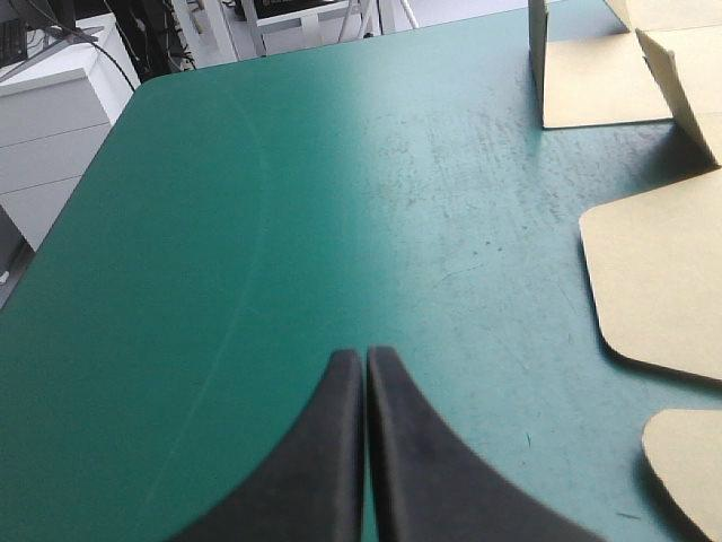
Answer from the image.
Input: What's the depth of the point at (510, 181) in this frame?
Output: ~44.6 centimeters.
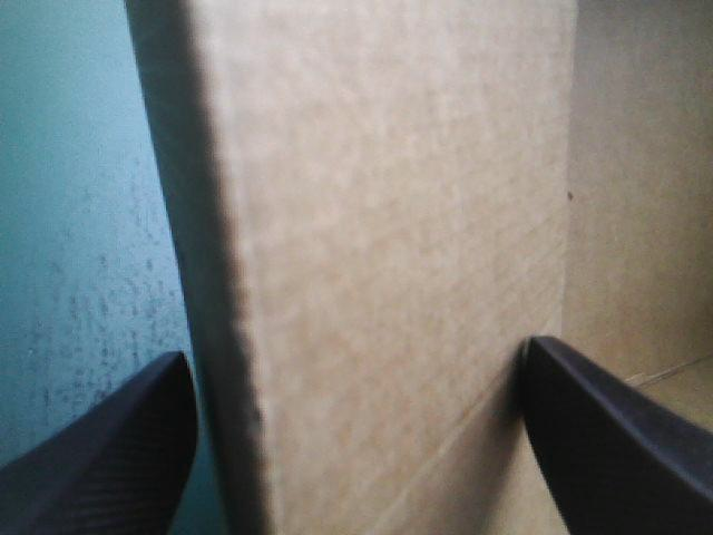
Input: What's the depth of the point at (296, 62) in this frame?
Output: ~6.4 centimeters.
